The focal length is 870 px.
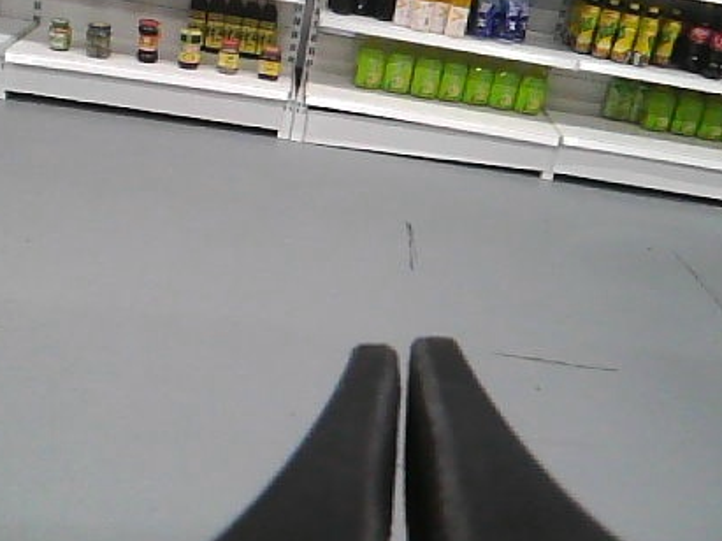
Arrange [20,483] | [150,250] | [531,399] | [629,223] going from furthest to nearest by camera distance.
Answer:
[629,223]
[150,250]
[531,399]
[20,483]

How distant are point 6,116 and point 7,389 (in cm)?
137.2

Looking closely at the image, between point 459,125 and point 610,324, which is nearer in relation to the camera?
point 610,324

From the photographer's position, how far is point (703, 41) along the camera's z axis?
2.978 meters

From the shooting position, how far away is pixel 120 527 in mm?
1357

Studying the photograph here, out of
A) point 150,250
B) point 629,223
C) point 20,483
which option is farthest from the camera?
point 629,223

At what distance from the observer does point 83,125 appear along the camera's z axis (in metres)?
2.729

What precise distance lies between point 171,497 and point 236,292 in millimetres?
652

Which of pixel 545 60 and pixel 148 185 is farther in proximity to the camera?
pixel 545 60

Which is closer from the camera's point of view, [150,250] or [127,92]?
[150,250]

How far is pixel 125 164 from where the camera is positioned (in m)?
2.520

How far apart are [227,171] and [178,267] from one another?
623mm

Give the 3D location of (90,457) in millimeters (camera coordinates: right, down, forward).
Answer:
(-434, 297, 1472)

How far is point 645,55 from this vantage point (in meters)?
2.962

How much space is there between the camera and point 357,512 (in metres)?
0.089

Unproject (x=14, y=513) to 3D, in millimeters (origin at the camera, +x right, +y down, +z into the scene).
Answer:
(-501, 349, 1346)

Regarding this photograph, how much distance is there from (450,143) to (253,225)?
3.078ft

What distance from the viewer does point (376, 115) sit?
290.6 cm

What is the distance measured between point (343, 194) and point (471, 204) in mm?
408

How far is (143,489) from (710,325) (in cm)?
150.8

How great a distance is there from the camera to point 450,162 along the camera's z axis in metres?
3.008

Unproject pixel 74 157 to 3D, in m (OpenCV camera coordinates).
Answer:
(-0.810, -0.324, 2.500)

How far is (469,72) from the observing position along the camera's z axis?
304.7 centimetres
